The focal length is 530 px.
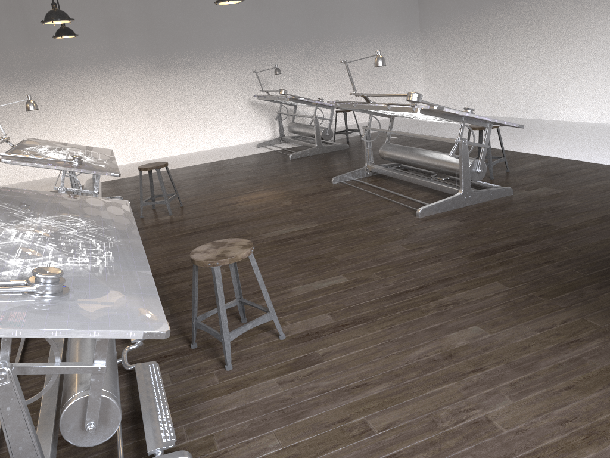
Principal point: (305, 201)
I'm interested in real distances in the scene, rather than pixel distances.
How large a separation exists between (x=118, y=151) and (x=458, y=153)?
593 centimetres

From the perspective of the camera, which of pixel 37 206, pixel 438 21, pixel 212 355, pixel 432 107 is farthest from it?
pixel 438 21

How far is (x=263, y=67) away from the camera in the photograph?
33.1 ft

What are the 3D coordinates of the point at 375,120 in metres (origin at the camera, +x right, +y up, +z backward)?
(1.49, 1.72, -11.17)

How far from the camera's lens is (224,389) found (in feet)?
7.68

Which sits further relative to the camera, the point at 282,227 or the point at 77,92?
the point at 77,92

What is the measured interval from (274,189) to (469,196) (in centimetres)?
232

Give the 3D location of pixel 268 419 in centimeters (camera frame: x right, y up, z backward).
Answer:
(-15, -87, -210)

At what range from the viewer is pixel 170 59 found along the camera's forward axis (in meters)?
9.44

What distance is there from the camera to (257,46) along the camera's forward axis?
9.96 metres

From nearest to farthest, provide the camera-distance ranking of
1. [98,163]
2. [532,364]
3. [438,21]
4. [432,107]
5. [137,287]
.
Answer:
1. [137,287]
2. [532,364]
3. [432,107]
4. [98,163]
5. [438,21]

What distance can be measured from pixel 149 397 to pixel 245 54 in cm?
850

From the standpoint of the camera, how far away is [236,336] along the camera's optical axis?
8.28ft

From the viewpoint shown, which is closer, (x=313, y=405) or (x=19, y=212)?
(x=313, y=405)

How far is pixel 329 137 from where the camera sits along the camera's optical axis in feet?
26.5

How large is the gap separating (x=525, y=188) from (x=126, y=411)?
391cm

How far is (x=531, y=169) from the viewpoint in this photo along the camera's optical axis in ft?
17.9

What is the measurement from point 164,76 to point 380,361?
8171mm

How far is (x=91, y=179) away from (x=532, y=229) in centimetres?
469

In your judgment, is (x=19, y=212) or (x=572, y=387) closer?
(x=572, y=387)

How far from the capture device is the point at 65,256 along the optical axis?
2095 mm

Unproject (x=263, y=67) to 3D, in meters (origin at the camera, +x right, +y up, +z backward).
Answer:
(-0.80, 2.55, -10.08)

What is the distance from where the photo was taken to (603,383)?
81.4 inches
